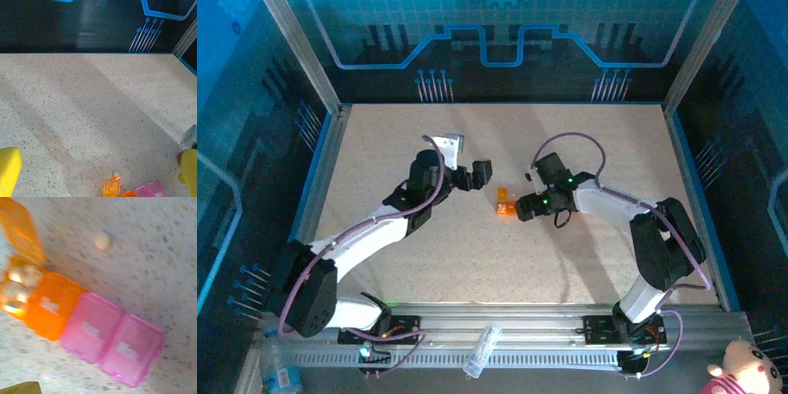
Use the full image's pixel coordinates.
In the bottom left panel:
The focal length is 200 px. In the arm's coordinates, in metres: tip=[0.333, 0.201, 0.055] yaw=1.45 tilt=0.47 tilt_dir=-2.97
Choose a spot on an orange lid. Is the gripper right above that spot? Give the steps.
Orange lid: at (15, 227)
Going straight down, the gripper lands at: (129, 376)
Offset right in the picture ≈ -0.056 m
Offset up in the picture ≈ 0.083 m
Picture right, in the arm's axes = (cos(yaw), sin(yaw)) = (cos(1.45), sin(1.45)) = (0.121, 0.993)
Picture up, in the arm's axes = (-sin(yaw), cos(yaw)) = (-0.993, 0.121)
Move = offset right × picture right + offset up × picture up = -0.056 × (0.121, 0.993) + 0.083 × (-0.993, 0.121) = (-0.089, -0.046) m
Goal = tip + move = (0.333, 0.201) + (-0.089, -0.046) = (0.244, 0.155) m
Length of the move = √((-0.089)² + (-0.046)²) = 0.100 m
Lined up (within 0.02 m)? 0.100 ≥ 0.02, so no
